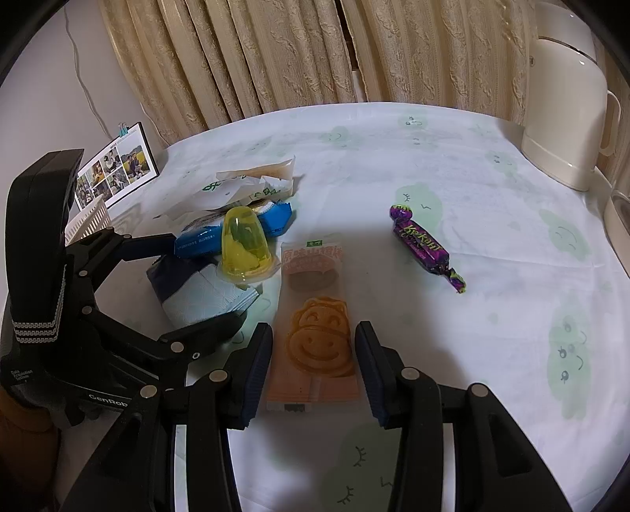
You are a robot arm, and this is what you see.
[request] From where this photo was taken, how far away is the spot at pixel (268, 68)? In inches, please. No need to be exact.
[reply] Somewhere near 25 in.
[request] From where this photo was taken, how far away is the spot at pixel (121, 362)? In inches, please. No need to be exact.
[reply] Somewhere near 3 in.
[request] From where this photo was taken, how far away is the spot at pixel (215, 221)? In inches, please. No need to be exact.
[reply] Somewhere near 7 in.
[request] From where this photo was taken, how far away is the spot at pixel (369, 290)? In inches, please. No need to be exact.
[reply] Somewhere near 6 in.
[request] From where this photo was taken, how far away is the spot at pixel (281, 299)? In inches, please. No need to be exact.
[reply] Somewhere near 6 in.
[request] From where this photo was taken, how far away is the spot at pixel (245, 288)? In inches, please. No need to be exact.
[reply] Somewhere near 6 in.
